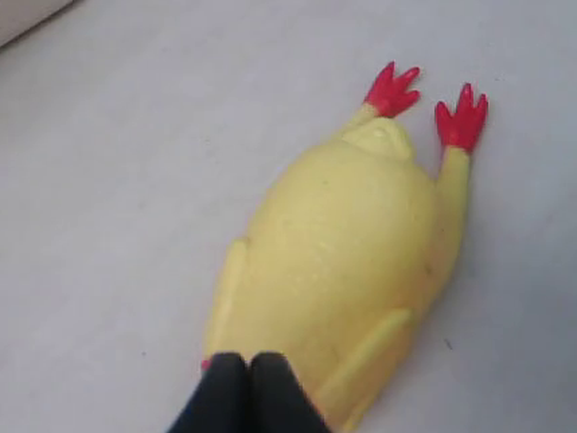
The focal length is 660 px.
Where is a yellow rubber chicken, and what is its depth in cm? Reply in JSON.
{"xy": [344, 258], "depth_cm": 24.5}
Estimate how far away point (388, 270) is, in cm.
24.8
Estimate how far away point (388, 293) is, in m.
0.249
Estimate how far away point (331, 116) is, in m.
0.375
